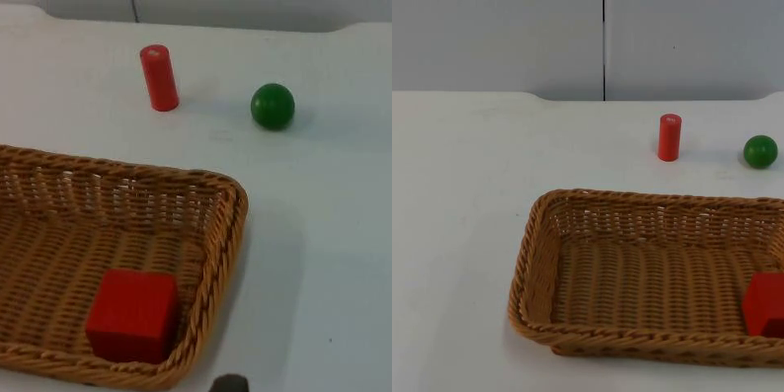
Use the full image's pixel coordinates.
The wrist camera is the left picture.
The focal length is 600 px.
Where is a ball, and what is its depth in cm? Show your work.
Location: (273, 105)
Opposite edges: (272, 83), (272, 130)
Size in the image = 130 - 83 = 47 px
True size ≈ 4.5 cm
Depth = focal length · true size / size in the image = 600 · 4.5 / 47 = 57.4 cm
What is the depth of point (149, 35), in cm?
73.3
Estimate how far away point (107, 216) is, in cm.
50.6
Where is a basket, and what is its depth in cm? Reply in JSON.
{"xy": [219, 259], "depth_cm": 42.7}
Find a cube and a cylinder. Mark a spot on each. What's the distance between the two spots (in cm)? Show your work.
Cube: at (133, 314), depth ≈ 38.8 cm
Cylinder: at (159, 78), depth ≈ 60.6 cm
Difference in the image plane ≈ 21.7 cm
Depth difference = 60.6 - 38.8 = 21.8 cm
Distance = √(difference in the image plane² + depth difference²) = √(21.7² + 21.8²) = 30.8 cm
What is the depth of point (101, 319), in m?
0.385
